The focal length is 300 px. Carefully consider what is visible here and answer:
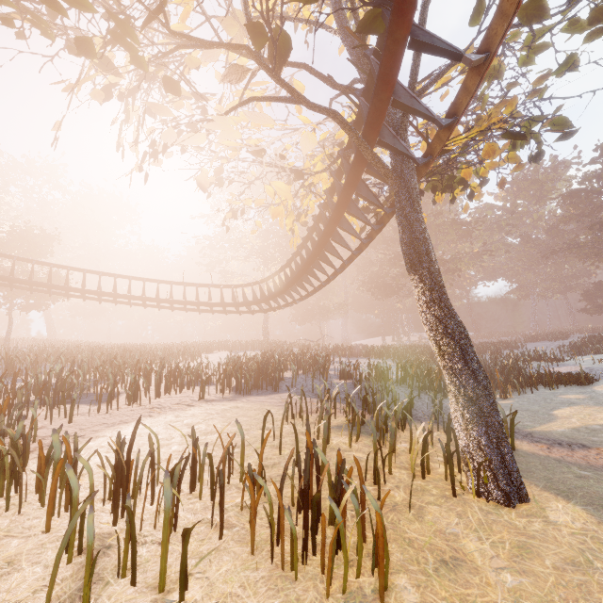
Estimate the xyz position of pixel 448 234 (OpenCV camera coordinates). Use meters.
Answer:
(22.98, -10.56, 47.28)

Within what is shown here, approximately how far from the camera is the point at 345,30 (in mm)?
7824

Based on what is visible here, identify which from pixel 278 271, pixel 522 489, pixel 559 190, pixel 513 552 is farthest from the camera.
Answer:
pixel 559 190

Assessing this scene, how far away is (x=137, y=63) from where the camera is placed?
459 centimetres

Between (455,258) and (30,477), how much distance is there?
153 ft

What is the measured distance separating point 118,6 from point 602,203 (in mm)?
66111

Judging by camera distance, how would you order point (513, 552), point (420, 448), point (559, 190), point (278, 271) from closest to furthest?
point (513, 552) → point (420, 448) → point (278, 271) → point (559, 190)

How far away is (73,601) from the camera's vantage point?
286cm

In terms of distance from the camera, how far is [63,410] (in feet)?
28.9

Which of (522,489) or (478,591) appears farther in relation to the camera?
(522,489)

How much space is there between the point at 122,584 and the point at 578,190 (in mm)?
61220

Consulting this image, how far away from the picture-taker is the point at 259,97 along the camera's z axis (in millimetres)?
5555

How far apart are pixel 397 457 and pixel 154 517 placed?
461 cm

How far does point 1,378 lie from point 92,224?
5418cm

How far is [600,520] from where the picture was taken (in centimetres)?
430

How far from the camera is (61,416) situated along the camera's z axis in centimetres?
822

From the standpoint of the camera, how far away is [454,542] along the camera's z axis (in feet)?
12.5

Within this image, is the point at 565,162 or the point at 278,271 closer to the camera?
the point at 278,271

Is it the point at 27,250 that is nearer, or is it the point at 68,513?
the point at 68,513

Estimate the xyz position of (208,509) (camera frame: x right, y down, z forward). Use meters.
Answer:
(-1.35, 3.02, 4.38)

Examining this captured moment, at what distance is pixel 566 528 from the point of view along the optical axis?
162 inches

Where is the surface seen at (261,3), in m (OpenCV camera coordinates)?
(-0.55, -4.13, 4.17)

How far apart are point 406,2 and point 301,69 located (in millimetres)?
3844
